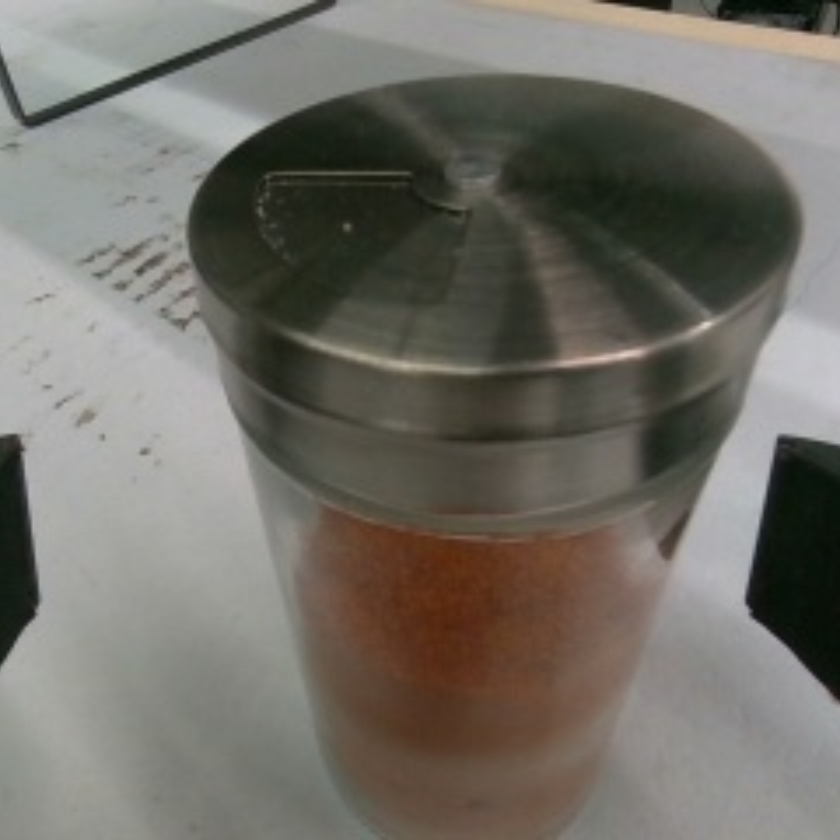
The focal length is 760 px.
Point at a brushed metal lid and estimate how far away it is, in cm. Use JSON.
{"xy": [491, 246], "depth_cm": 5.6}
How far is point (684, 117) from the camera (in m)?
0.067
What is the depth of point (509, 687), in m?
0.076
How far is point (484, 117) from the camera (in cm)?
7.1
